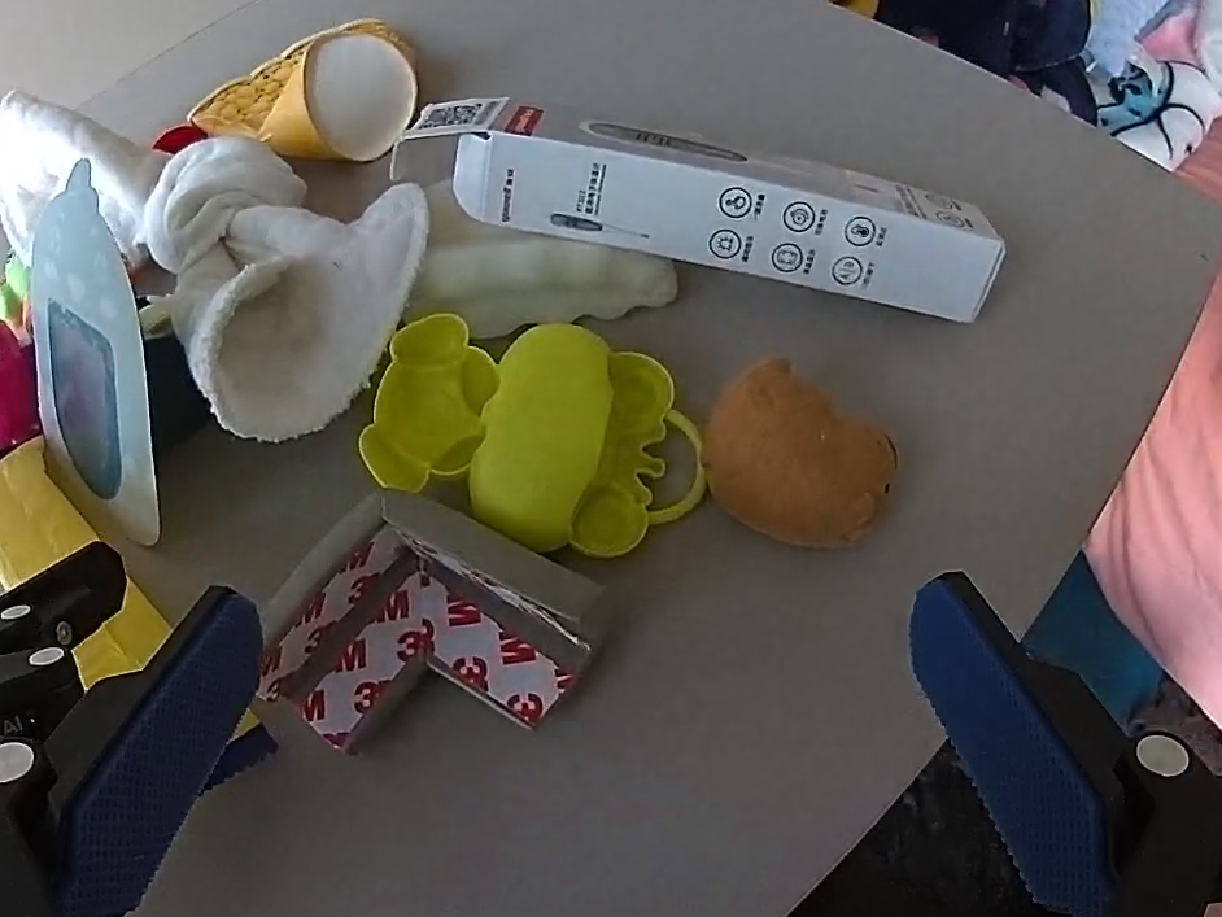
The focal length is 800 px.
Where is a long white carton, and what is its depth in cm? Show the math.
Position in the image: (712, 219)
Edges: (687, 263), (711, 143)
Apparent size = sqrt((711 - 687)^2 + (263 - 143)^2) = 122 px
True size ≈ 3.2 cm
Distance = focal length * true size / apparent size = 800 * 3.2 / 122 = 21.0 cm
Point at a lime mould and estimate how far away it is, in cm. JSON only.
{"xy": [544, 440], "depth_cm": 17.6}
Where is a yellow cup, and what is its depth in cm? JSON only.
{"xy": [336, 92], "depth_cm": 27.9}
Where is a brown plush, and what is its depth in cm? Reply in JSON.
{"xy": [797, 462], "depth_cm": 16.8}
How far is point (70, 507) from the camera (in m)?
0.200
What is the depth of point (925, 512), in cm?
18.3
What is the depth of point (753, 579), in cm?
18.0
